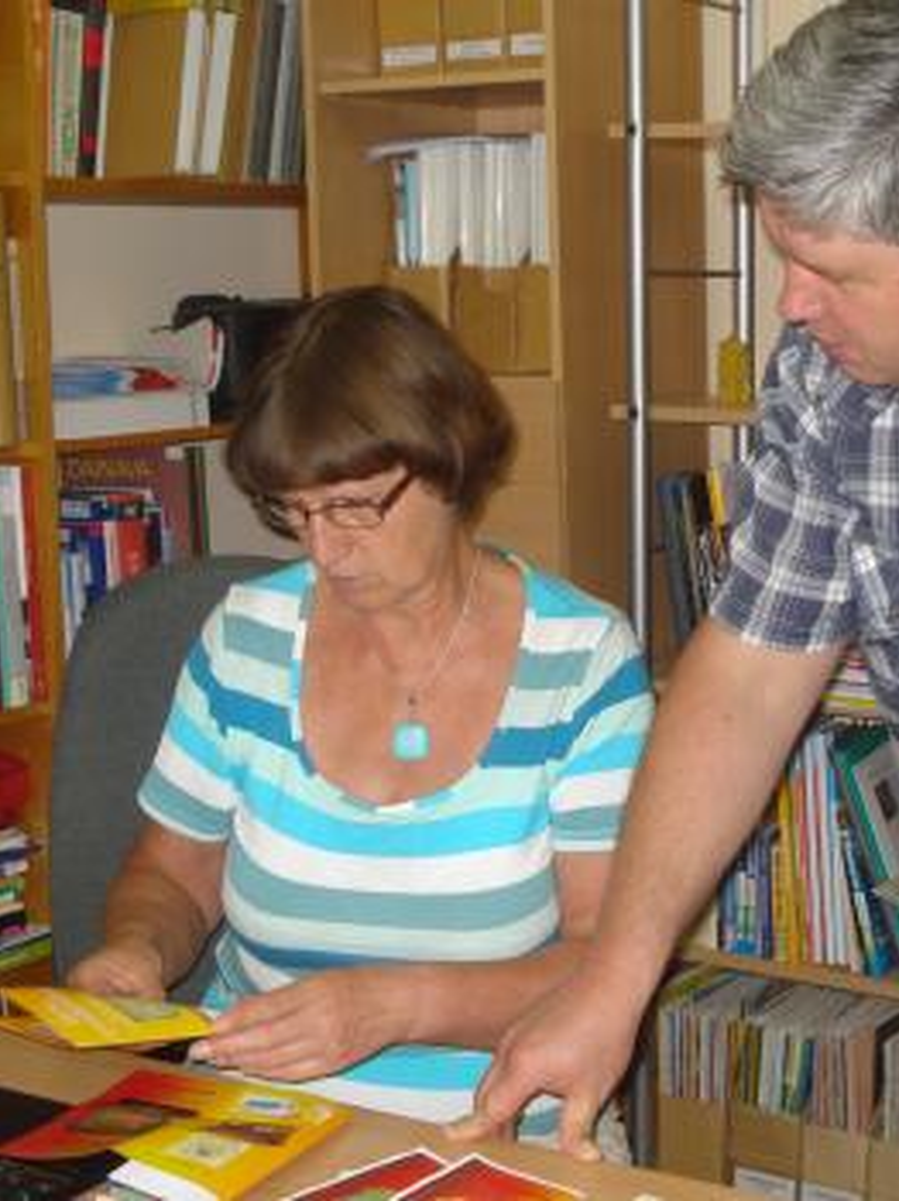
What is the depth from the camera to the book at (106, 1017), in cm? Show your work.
Edges: (2, 1001), (211, 1028)
Actual size across the view ≈ 14.9 cm
Apparent size = √((211 − 2)² + (1028 − 1001)²) = 211 px
Focal length ≈ 1940 px
Distance from the camera = focal length × actual size / apparent size = 1940 × 14.9 / 211 = 137.0 cm
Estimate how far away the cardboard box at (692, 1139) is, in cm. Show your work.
Edges: (692, 1099), (692, 1178)
Actual size across the view ≈ 11.9 cm
Apparent size = 1178 − 1099 = 79 px
Distance from the camera = focal length × actual size / apparent size = 1940 × 11.9 / 79 = 292.2 cm
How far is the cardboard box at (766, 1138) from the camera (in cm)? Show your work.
Edges: (733, 1107), (796, 1178)
Actual size across the view ≈ 14.0 cm
Apparent size = √((796 − 733)² + (1178 − 1107)²) = 95 px
Distance from the camera = focal length × actual size / apparent size = 1940 × 14.0 / 95 = 285.9 cm
